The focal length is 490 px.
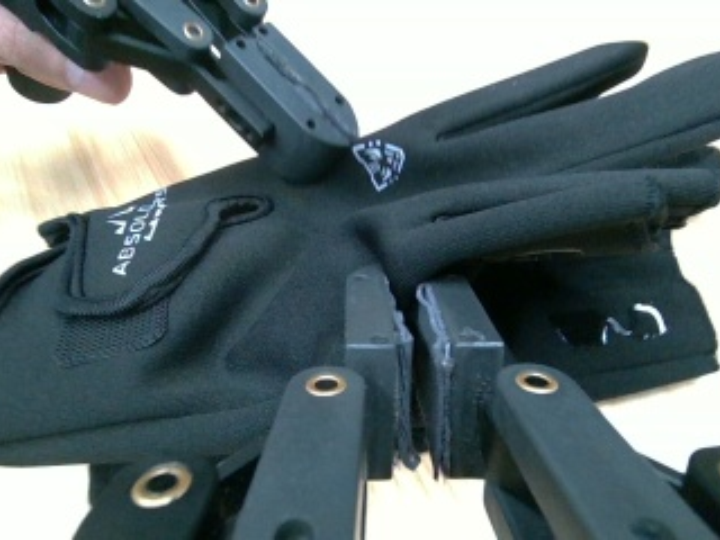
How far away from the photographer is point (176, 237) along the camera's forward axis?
145mm

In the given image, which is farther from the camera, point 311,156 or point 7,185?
point 7,185

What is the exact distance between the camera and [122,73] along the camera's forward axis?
0.494 ft

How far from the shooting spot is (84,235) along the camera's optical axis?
0.530 feet

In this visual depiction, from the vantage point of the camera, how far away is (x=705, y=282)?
0.152m

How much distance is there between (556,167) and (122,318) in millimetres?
116

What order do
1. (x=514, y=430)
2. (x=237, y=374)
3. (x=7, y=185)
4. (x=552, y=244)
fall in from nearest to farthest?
(x=514, y=430)
(x=552, y=244)
(x=237, y=374)
(x=7, y=185)

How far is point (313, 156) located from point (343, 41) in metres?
0.151

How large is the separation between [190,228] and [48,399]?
58 millimetres

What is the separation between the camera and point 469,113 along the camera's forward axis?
13.3cm

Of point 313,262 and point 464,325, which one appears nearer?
point 464,325

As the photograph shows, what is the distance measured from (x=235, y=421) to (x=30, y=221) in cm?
15.9

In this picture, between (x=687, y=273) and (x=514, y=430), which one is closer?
(x=514, y=430)

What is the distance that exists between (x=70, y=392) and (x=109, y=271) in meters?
0.038

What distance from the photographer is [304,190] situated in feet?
0.466

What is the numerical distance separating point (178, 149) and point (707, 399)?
0.217 metres

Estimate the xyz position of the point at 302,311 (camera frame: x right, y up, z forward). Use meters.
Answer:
(-0.015, -0.011, 0.125)

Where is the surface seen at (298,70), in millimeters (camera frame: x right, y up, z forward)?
(-18, 58, 142)

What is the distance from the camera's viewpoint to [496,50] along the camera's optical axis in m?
0.234

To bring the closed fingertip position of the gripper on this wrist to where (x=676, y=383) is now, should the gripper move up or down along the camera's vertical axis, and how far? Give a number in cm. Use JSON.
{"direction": "down", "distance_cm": 2.2}

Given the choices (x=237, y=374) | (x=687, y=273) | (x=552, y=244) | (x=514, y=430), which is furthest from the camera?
(x=687, y=273)

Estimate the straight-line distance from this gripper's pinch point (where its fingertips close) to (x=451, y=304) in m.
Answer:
0.028

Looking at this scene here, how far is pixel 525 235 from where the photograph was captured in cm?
9.1

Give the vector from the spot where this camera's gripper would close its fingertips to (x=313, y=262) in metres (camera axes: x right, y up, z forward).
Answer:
(-0.022, 0.009, 0.019)

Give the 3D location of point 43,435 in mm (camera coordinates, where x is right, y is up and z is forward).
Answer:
(-78, -41, 121)

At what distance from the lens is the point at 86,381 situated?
12.1cm

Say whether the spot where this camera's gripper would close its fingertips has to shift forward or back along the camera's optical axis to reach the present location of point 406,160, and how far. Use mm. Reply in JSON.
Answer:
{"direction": "forward", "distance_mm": 20}
